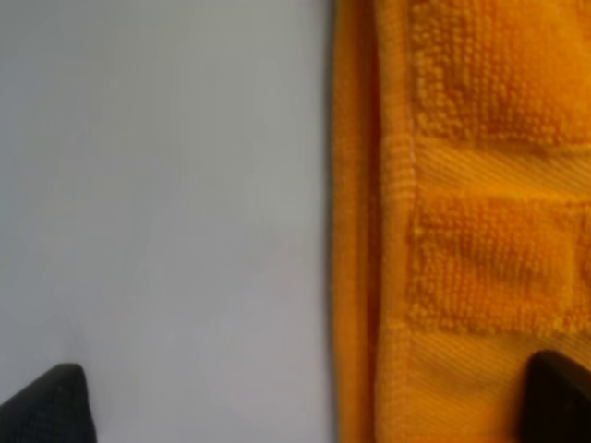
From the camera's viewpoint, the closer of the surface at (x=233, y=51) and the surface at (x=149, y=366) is the surface at (x=233, y=51).
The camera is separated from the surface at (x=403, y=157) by 11.2 centimeters.
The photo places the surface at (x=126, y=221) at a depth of 12.1 centimeters.
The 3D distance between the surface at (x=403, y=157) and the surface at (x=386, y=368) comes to 4.6 centimeters.
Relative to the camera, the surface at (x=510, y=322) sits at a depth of 11.7 centimeters.
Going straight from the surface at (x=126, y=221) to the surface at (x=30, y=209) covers 2.0 centimeters.
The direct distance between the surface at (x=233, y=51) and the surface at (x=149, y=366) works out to 7.4 centimeters.
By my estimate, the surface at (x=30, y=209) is 11.9 centimeters from the camera.
